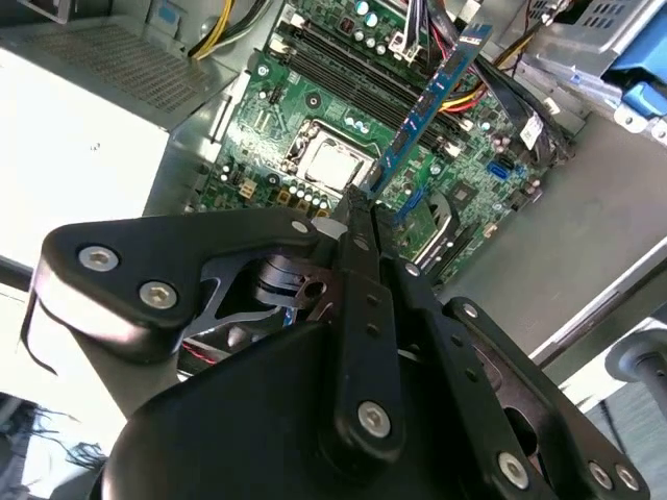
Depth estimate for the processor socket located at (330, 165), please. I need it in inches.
13.2in
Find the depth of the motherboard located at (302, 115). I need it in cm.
32.1cm
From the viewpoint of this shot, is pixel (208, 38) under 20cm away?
No
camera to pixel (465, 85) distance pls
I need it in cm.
26.2cm
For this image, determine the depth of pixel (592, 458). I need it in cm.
8.1cm
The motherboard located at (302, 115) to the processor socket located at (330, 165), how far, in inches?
1.8in
